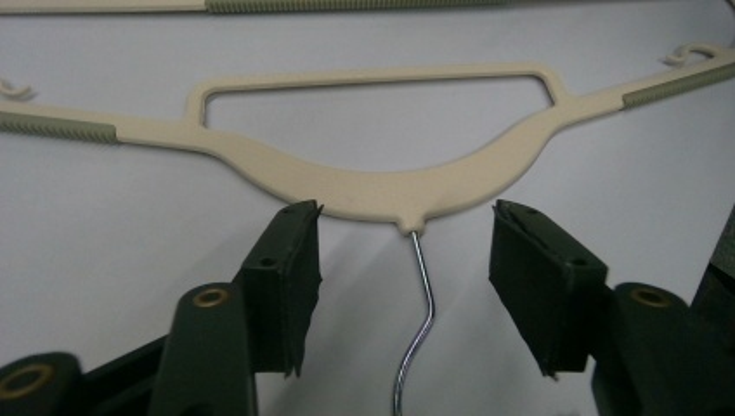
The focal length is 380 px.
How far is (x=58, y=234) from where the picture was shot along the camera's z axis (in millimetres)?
120

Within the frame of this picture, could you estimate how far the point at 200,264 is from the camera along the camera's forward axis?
118 mm

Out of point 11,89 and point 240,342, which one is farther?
point 11,89

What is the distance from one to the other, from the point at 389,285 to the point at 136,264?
0.261 feet

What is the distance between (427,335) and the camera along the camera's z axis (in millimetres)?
112

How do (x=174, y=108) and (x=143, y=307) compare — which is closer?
(x=143, y=307)

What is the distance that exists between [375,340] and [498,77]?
125 millimetres

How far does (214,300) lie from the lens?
0.064m

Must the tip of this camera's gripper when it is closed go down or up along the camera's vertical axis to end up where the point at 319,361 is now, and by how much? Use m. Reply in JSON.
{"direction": "down", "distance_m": 0.036}

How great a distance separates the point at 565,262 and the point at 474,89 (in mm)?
111

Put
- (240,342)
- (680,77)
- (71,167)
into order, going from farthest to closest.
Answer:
(680,77) → (71,167) → (240,342)

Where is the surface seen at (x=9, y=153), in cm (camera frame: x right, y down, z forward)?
(-12.7, -2.0, 13.3)

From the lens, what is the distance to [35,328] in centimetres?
10.7

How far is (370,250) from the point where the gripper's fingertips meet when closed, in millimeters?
15

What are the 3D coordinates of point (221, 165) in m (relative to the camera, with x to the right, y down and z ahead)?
(-0.053, -0.015, 0.136)

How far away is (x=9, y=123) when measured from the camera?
5.31 inches

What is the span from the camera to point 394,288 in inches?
4.66

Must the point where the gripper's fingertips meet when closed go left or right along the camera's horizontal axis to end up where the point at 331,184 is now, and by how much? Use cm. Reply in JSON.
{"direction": "left", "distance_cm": 2.2}

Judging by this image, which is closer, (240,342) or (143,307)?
(240,342)

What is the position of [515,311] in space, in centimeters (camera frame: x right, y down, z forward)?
(3.4, 2.3, 8.6)

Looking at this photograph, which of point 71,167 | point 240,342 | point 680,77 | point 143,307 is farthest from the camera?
point 680,77

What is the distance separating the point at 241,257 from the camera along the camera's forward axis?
12.0cm

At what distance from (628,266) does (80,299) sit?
17.5 centimetres

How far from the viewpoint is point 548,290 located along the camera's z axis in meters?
0.073

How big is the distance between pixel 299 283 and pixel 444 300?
0.058m

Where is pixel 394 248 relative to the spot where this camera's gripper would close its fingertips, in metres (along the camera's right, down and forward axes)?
(-0.001, 0.006, 0.011)

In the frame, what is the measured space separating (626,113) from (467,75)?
70mm
